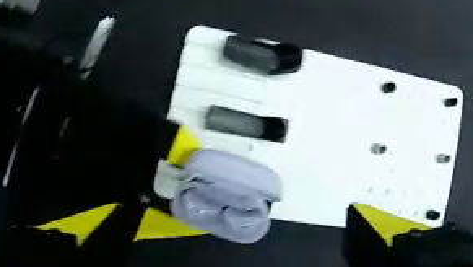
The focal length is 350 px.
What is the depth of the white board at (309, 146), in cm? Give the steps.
Actual size: about 15.6 cm
Edges: (293, 220), (331, 55)
Apparent size = sqrt((331 - 293)^2 + (220 - 55)^2) = 169 px
Depth = focal length * actual size / apparent size = 350 * 15.6 / 169 = 32.3 cm
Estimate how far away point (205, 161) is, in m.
0.150
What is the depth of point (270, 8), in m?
0.322
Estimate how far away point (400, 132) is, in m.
0.312
